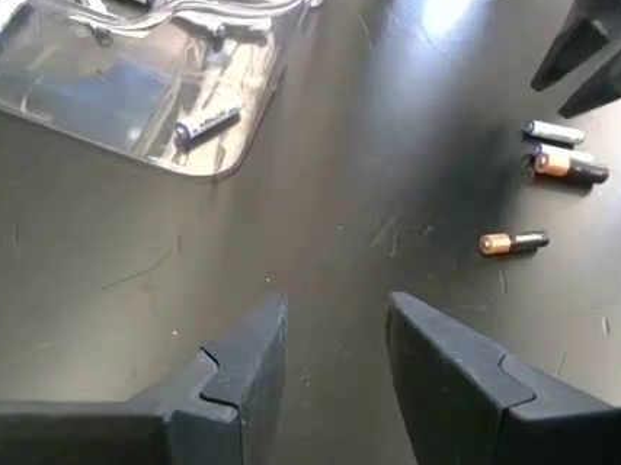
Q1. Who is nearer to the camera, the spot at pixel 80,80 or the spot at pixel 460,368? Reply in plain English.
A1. Should be the spot at pixel 460,368.

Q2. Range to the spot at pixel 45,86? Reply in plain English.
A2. Somewhere near 9.6in.

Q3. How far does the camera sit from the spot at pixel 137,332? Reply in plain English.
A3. About 7.5in from the camera.

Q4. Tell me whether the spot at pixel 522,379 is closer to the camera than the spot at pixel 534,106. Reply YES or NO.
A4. YES

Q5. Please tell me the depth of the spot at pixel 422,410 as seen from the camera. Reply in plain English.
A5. It's 3.3in away.

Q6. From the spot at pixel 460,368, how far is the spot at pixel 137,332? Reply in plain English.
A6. Roughly 6.0in in a straight line.

